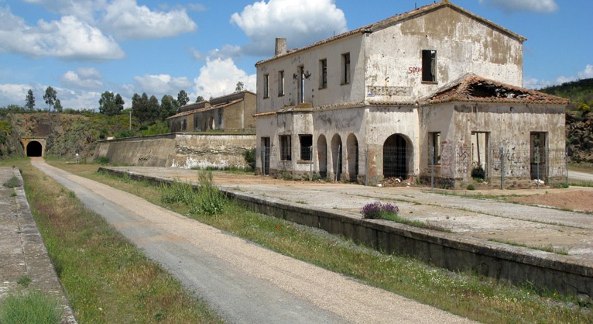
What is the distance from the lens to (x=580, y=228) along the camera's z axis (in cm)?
1165

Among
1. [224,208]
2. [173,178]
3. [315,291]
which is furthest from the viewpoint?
[173,178]

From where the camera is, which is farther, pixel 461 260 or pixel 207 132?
pixel 207 132

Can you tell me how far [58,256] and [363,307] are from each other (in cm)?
605

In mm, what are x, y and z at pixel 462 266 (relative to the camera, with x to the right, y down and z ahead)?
(2679, 1680, 9508)

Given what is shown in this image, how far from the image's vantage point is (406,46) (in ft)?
87.8

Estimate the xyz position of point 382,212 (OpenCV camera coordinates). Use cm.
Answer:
(184, 108, 1255)

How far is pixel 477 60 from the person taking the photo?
2794cm

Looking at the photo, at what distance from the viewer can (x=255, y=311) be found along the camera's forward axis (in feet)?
23.6

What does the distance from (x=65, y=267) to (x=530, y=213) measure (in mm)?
10701

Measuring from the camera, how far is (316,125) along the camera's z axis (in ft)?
99.9

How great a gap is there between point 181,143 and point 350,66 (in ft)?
64.5

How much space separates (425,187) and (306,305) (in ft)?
61.3

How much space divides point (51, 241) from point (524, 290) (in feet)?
30.8

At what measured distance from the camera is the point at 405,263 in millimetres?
10367

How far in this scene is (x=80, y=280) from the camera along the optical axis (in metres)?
8.99

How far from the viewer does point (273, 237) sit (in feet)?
43.8

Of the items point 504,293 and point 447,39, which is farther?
point 447,39

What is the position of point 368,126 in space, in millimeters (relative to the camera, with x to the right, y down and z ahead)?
(3203, -1559, 26078)

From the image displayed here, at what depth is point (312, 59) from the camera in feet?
103

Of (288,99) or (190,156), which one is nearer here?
(288,99)

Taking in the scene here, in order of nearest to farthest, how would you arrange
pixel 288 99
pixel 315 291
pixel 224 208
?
1. pixel 315 291
2. pixel 224 208
3. pixel 288 99

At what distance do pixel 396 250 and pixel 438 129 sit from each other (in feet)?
48.8
